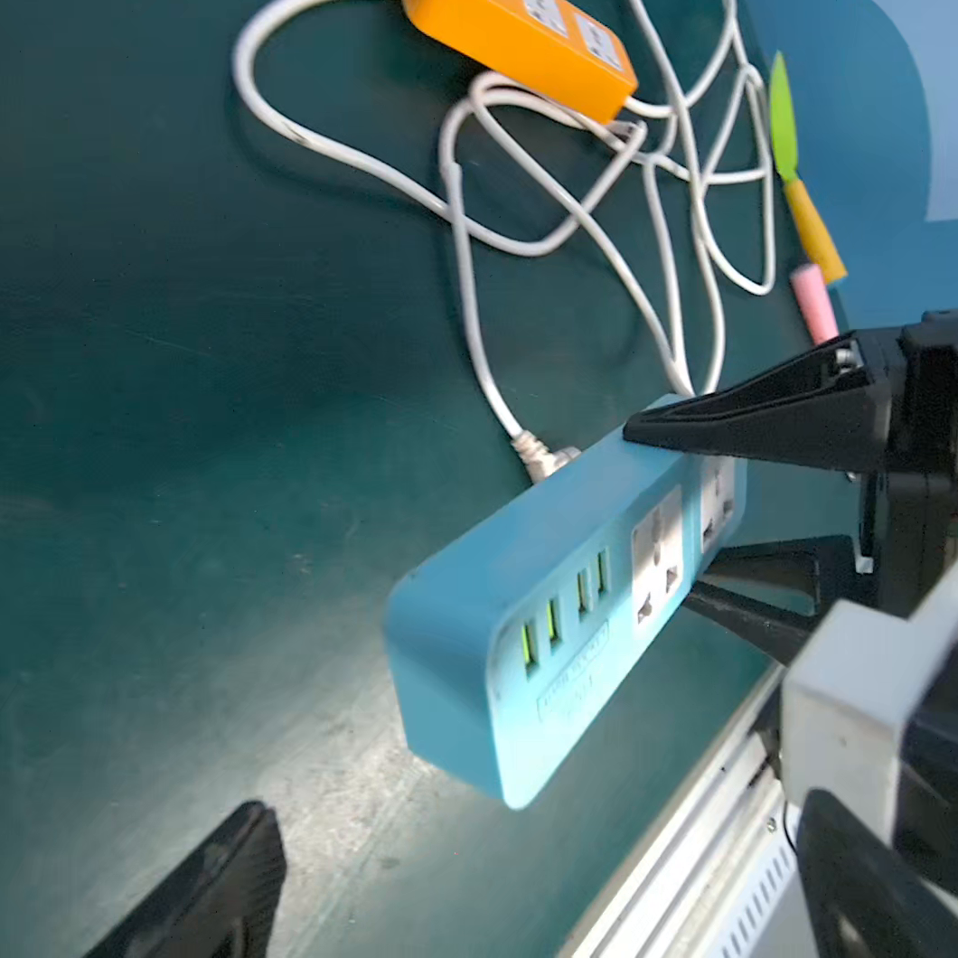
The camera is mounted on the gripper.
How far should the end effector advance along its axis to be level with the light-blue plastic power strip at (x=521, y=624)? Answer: Looks like 38 mm.
